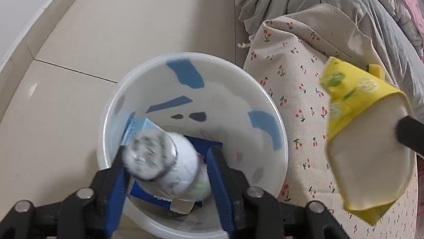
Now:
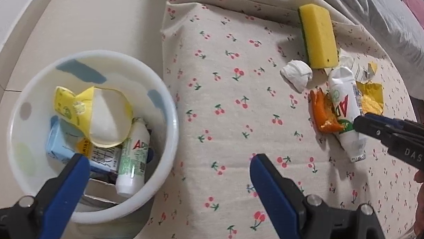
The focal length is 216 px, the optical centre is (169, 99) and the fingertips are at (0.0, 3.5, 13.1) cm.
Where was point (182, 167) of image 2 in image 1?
[287, 189]
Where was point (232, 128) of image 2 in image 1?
[321, 159]
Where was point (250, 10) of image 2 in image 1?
[330, 54]
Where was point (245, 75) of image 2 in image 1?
[328, 114]
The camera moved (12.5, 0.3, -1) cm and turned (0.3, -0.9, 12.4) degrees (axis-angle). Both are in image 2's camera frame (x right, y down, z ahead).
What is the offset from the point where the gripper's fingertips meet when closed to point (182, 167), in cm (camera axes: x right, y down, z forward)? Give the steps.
In image 1: (287, 189)
Lens distortion: too large to triangulate
Estimated depth ~ 18.3 cm
Right of the camera ~ 1.1 cm
Down from the camera ~ 6.0 cm
Offset = (right, down, depth) - fingertips = (1.1, 6.0, 18.3) - (0.0, 3.5, 13.1) = (1.1, 2.5, 5.2) cm
Between the fingers? no
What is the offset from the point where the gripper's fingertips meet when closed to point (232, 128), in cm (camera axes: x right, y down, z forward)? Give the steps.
In image 1: (321, 159)
Lens distortion: too large to triangulate
Estimated depth ~ 19.7 cm
Right of the camera ~ 6.0 cm
Down from the camera ~ 2.8 cm
Offset = (right, down, depth) - fingertips = (6.0, 2.8, 19.7) - (0.0, 3.5, 13.1) = (6.0, -0.7, 6.6) cm
Between the fingers? no
